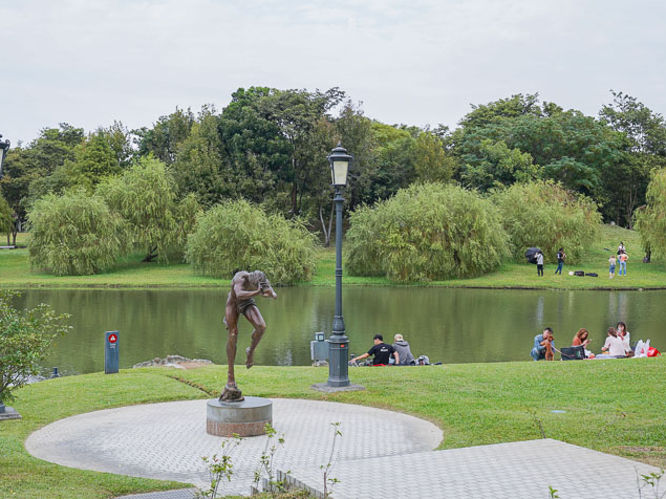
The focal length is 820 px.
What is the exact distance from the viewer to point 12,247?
67896mm

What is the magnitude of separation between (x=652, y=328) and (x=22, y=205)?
54.7 m

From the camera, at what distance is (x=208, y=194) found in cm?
5369

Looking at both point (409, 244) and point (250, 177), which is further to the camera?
point (250, 177)

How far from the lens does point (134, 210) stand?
163ft

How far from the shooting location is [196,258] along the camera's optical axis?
153 feet

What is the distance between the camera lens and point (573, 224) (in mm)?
48975

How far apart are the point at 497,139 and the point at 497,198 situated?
55.8ft

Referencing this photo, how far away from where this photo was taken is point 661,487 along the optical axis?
7409mm

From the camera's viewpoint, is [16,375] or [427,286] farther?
[427,286]

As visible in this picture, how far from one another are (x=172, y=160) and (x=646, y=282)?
40003 millimetres

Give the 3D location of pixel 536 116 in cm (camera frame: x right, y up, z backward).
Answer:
(1709, 1114, -6787)

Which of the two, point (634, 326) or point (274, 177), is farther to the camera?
point (274, 177)

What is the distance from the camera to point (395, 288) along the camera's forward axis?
42224 millimetres

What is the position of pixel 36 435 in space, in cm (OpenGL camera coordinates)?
(-391, -245, -1106)

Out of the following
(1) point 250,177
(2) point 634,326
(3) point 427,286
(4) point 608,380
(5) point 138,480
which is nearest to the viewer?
(5) point 138,480

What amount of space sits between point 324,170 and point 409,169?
7.00 m

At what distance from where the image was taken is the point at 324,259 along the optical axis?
54135mm

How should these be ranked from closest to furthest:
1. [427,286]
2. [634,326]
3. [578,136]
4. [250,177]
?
[634,326], [427,286], [250,177], [578,136]

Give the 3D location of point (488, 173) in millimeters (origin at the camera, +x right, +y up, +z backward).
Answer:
(11752, 5761, -61466)

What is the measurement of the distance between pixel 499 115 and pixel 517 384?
205ft

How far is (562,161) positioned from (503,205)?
47.2 feet

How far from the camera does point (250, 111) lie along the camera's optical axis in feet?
184
